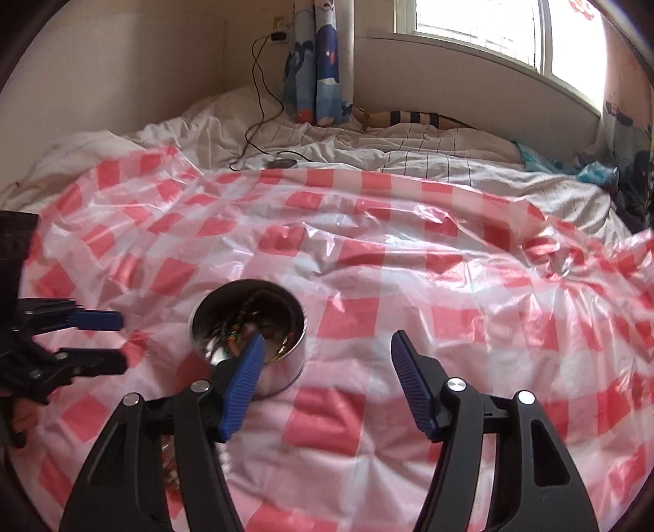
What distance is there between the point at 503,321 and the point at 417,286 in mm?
107

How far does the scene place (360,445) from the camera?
15.6 cm

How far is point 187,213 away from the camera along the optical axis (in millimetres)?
392

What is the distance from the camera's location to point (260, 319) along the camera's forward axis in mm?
235

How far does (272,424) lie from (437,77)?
1085 mm

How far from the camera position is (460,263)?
1.018ft

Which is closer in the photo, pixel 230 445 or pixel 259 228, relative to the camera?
pixel 230 445

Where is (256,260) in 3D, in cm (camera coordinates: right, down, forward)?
(-9.3, -1.9, 31.4)

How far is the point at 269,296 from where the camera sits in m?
0.23

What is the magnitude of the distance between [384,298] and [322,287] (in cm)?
7.3

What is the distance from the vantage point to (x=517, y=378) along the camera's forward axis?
0.17 meters

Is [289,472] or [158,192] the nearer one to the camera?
[289,472]

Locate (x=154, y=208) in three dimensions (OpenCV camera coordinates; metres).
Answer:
(-0.345, -0.132, 0.401)

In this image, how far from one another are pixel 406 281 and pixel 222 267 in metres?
0.22

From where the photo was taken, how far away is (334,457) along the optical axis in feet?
0.49

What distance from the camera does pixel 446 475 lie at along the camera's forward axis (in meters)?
0.04

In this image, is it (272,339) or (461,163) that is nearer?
(272,339)
